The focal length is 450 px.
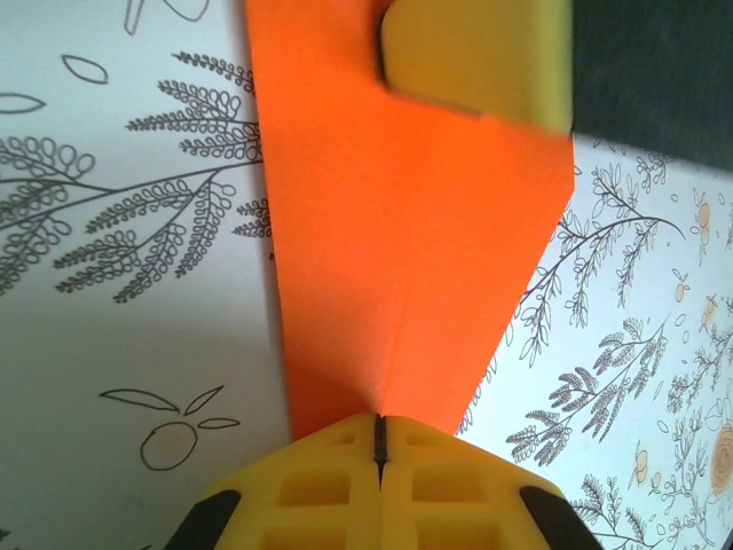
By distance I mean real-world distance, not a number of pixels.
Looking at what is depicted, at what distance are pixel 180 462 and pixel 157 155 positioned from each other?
5.0cm

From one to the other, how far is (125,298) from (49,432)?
2.1cm

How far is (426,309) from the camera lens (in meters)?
0.100

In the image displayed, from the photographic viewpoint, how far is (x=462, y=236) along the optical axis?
4.14 inches

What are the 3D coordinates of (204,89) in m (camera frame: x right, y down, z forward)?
(-0.027, -0.030, 0.072)

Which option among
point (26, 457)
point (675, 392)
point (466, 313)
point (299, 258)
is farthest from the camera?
point (675, 392)

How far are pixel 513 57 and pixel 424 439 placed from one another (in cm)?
6.4

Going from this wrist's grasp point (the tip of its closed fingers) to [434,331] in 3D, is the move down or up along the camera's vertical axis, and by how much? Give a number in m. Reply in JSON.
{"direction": "up", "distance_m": 0.021}

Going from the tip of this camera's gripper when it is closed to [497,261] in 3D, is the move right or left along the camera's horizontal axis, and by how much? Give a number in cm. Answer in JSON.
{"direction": "right", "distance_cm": 3.1}

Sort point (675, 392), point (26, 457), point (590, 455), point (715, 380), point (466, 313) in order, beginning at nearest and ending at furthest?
point (26, 457) < point (466, 313) < point (590, 455) < point (675, 392) < point (715, 380)

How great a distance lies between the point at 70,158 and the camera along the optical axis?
6.2 cm

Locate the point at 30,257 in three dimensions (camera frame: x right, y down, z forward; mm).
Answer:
(-46, -3, 60)

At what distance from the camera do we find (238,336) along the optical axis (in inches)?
3.08

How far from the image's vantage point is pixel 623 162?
6.19 inches

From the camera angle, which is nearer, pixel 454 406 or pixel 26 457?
pixel 26 457

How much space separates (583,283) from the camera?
14.5 cm

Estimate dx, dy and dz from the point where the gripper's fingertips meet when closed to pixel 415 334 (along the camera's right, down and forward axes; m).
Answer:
(0.008, -0.021, 0.005)

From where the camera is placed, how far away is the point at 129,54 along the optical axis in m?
0.066

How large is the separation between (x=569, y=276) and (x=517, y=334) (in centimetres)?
3.1

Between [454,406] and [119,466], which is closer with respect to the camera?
[119,466]

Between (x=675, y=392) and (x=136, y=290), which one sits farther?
(x=675, y=392)

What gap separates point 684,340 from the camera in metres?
0.200

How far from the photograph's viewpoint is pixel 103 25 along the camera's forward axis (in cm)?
6.4

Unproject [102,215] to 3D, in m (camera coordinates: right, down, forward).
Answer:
(-0.039, -0.009, 0.065)

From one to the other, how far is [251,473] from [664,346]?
0.186 m

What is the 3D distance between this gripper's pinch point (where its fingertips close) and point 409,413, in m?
0.010
